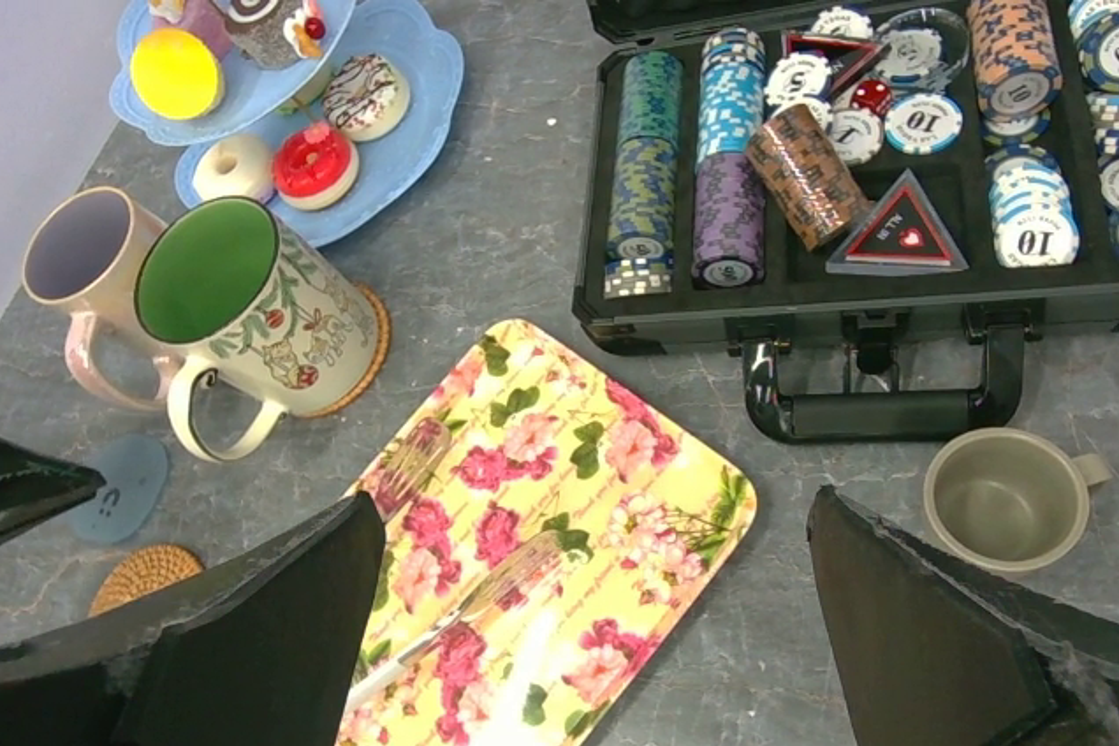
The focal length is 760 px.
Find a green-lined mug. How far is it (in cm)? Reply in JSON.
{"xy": [245, 299], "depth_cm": 45.9}
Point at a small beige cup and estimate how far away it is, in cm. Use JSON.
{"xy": [1007, 493], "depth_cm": 37.8}
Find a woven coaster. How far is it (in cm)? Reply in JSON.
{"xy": [157, 562], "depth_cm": 51.8}
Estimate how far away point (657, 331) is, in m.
0.43
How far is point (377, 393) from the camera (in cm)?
52.0
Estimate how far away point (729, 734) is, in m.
0.38
